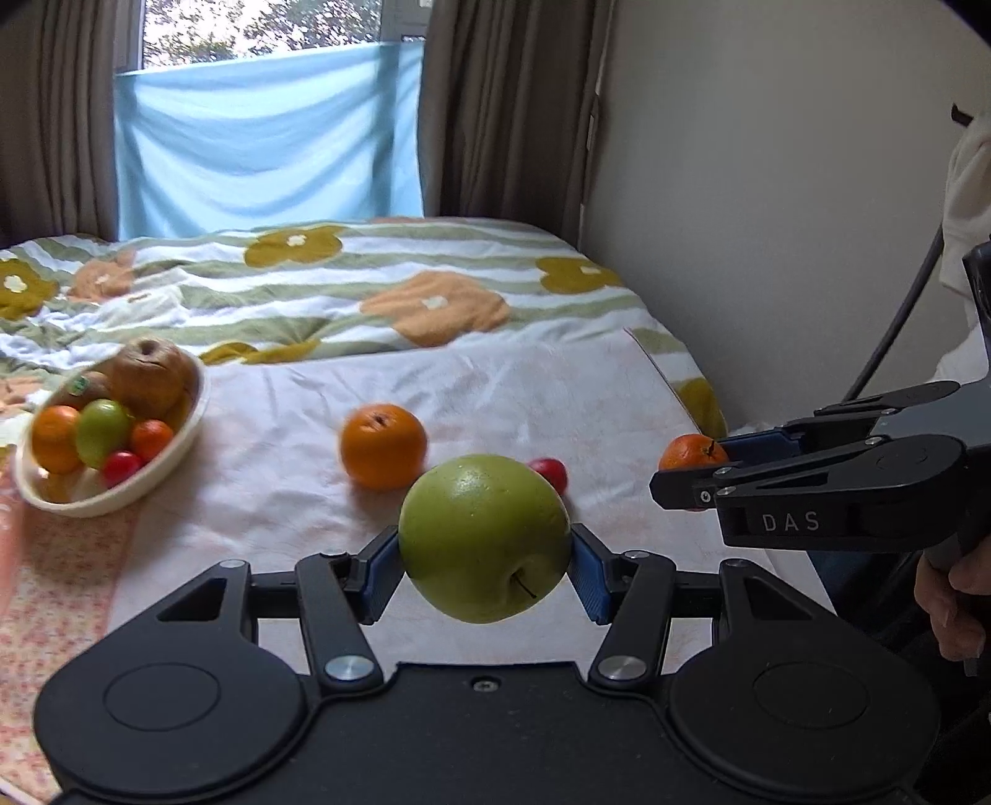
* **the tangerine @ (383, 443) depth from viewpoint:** 28.7 centimetres
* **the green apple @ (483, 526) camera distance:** 12.0 centimetres
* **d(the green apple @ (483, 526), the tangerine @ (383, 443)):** 17.9 centimetres
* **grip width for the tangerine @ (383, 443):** 5.8 centimetres
